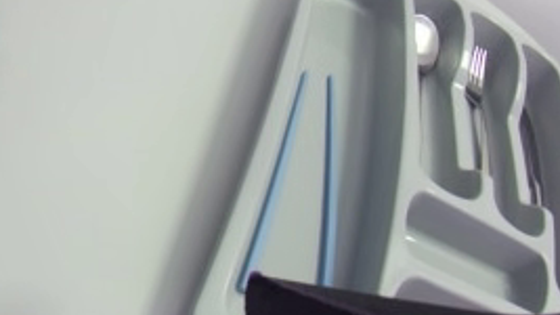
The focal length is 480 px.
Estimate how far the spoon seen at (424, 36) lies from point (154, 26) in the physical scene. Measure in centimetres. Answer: Looks like 24 centimetres.
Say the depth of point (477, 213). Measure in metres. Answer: It's roughly 0.27 metres from the lens.
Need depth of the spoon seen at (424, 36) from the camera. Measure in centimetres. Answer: 41 centimetres or so.
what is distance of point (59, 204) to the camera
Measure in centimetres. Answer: Roughly 23 centimetres.
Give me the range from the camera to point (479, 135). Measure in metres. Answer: I'd say 0.40 metres.
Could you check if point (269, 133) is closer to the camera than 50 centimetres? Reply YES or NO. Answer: YES.
